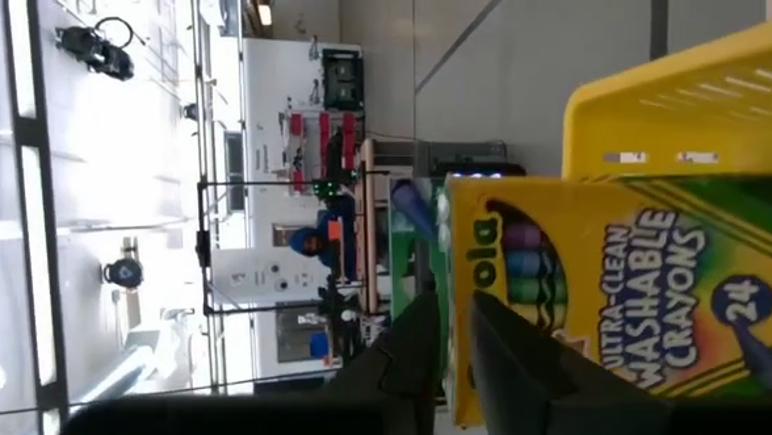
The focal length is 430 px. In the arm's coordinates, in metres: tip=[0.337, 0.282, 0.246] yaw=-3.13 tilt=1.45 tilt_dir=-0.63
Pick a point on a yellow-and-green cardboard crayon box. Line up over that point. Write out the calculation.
Yellow-and-green cardboard crayon box: pixel (624, 289)
Spot straight below the gripper: (689, 316)
Gap right in the picture ≈ -0.004 m
Gap up in the picture ≈ 0.008 m
Picture right, in the arm's axes = (cos(yaw), sin(yaw)) = (cos(-3.13), sin(-3.13)) = (-1.000, -0.012)
Picture up, in the arm's axes = (-sin(yaw), cos(yaw)) = (0.012, -1.000)
Move = gap right * picture right + gap up * picture up = -0.004 * (-1.000, -0.012) + 0.008 * (0.012, -1.000) = (0.004, -0.008) m
New position = tip + move = (0.337, 0.282) + (0.004, -0.008) = (0.341, 0.274) m
Distance to move = sqrt(0.004^2 + (-0.008)^2) = 0.009 m
Lined up to begin with (within 0.02 m)? 0.009 < 0.02, so yes
